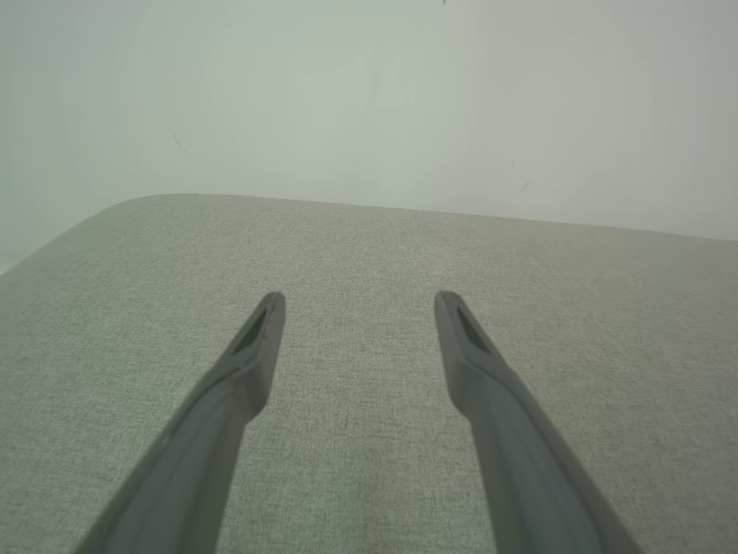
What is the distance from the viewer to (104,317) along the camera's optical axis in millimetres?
258

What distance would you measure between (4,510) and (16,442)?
0.038 m

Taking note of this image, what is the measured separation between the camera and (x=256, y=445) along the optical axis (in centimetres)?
18.9

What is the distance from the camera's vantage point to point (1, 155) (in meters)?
0.621

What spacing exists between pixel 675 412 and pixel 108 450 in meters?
0.325

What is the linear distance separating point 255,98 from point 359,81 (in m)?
0.164

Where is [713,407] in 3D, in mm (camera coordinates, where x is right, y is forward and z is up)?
(217, 229, -82)

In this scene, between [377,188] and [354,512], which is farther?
[377,188]

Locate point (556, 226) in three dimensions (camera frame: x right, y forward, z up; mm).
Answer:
(227, 461, 61)

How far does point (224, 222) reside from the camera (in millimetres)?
399

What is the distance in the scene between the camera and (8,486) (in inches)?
6.33

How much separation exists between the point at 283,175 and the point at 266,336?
0.597 m

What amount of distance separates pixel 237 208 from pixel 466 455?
0.370m

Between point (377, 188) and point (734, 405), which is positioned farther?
point (377, 188)

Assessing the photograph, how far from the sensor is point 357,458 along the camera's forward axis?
0.188m

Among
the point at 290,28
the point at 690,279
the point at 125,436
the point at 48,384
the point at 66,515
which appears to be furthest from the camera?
the point at 290,28

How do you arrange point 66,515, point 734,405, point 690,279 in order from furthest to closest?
1. point 690,279
2. point 734,405
3. point 66,515

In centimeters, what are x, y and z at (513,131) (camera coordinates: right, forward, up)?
(23.0, 60.7, 23.1)

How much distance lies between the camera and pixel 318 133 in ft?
1.997

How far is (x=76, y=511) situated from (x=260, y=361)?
6.30 inches

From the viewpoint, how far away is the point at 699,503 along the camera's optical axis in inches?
7.22

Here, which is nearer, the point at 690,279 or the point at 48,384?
the point at 48,384

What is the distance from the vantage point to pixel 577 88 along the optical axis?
57.4cm
